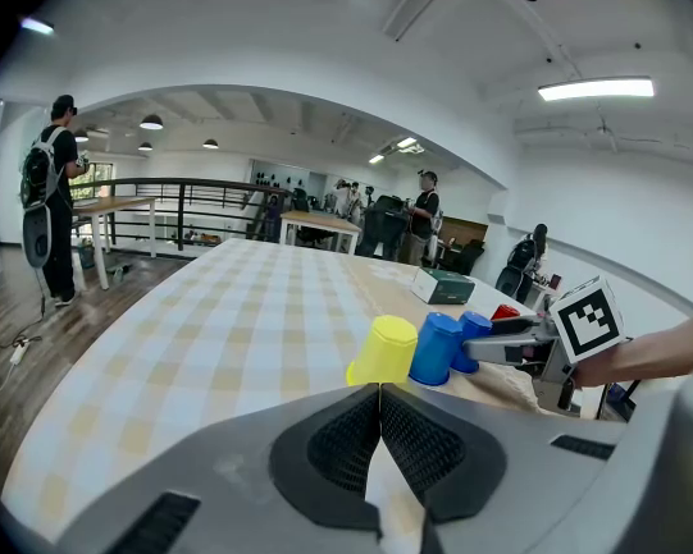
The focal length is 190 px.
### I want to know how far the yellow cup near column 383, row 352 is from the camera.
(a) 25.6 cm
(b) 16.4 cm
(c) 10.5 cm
(b) 16.4 cm

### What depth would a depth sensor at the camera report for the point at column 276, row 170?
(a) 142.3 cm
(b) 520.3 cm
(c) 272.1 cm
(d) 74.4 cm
(b) 520.3 cm

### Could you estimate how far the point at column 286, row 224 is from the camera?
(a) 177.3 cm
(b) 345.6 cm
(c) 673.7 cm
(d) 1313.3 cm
(a) 177.3 cm

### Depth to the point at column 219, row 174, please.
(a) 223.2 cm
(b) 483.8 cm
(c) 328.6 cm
(b) 483.8 cm

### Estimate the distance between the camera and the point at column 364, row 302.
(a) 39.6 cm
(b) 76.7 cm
(a) 39.6 cm

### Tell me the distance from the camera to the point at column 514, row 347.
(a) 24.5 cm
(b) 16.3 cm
(b) 16.3 cm

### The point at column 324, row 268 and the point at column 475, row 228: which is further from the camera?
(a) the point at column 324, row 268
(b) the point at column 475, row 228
(b) the point at column 475, row 228

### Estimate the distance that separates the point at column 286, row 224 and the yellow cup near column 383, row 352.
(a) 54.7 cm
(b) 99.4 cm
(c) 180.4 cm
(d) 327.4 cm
(c) 180.4 cm

